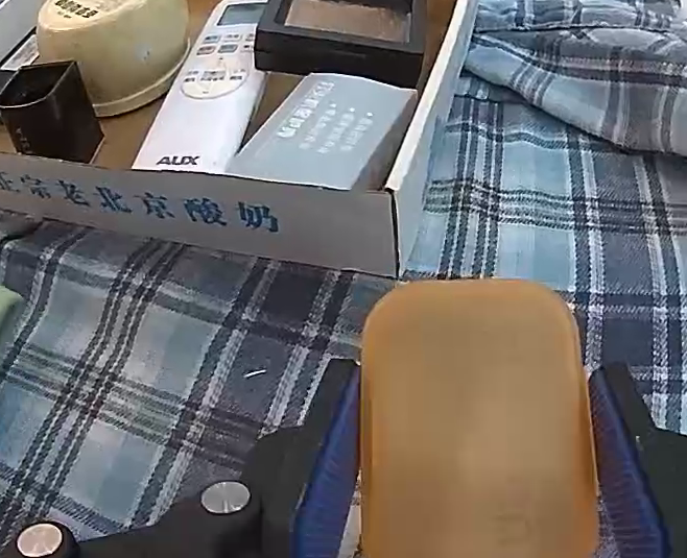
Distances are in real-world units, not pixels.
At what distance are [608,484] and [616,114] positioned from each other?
0.17 meters

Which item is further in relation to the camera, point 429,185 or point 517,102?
point 517,102

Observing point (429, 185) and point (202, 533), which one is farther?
point (429, 185)

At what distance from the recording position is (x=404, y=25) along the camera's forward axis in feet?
0.83

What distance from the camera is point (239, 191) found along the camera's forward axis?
7.18 inches

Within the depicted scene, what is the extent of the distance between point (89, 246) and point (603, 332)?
173 mm

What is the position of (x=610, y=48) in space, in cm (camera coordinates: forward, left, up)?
(22.5, -10.3, 9.1)

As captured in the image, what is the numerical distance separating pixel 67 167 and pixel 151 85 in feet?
0.27

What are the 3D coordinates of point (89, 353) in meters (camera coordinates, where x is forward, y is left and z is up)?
(0.195, 0.082, -0.025)

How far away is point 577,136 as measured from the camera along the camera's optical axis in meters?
0.23

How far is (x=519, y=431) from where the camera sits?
108 millimetres

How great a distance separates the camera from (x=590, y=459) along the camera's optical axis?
106 mm

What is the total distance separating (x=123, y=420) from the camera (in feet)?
0.58

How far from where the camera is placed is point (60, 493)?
16.5 cm

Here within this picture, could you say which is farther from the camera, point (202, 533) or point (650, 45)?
point (650, 45)

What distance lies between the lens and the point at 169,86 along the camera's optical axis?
0.27 metres

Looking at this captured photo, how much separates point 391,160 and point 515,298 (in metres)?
0.11
